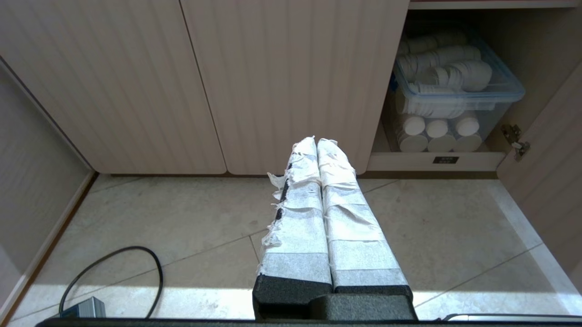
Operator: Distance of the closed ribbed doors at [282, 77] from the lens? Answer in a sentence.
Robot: The depth of the closed ribbed doors at [282, 77] is 662 mm.
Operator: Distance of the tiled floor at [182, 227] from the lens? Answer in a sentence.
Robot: The depth of the tiled floor at [182, 227] is 861 mm.
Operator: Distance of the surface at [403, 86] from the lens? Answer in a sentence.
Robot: The depth of the surface at [403, 86] is 799 mm.
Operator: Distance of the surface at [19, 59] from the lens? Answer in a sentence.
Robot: The depth of the surface at [19, 59] is 639 mm.
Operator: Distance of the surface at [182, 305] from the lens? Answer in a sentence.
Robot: The depth of the surface at [182, 305] is 712 mm.
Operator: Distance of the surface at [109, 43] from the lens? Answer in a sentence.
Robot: The depth of the surface at [109, 43] is 606 mm.
